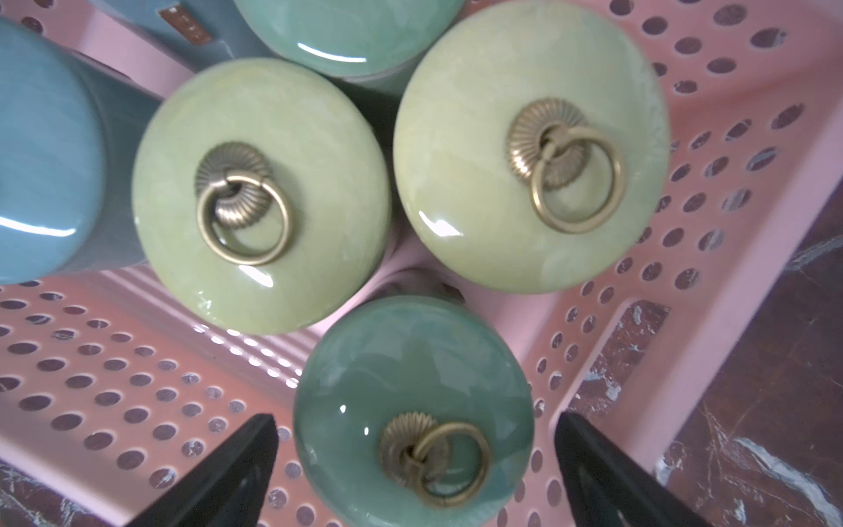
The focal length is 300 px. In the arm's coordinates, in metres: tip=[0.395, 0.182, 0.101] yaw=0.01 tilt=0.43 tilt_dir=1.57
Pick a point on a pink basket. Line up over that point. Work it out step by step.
Pink basket: at (130, 387)
Going straight down, the gripper lands at: (415, 428)
Offset right in the picture ≈ -0.139 m
Offset up in the picture ≈ -0.011 m, after correcting for the viewing angle (in raw pixels, the point is above the landing spot)
Picture right, in the arm's axes = (cos(yaw), sin(yaw)) = (cos(0.01), sin(0.01)) = (1.000, 0.010)
Picture up, in the arm's axes = (-sin(yaw), cos(yaw)) = (-0.010, 1.000)
Move = offset right × picture right + offset up × picture up = -0.139 × (1.000, 0.010) + (-0.011) × (-0.010, 1.000) = (-0.139, -0.012) m
New position = tip + move = (0.395, 0.182) + (-0.139, -0.012) = (0.256, 0.170) m
Distance to move = √((-0.139)² + (-0.012)²) = 0.140 m
Already lined up (within 0.02 m)? 0.140 ≥ 0.02, so no
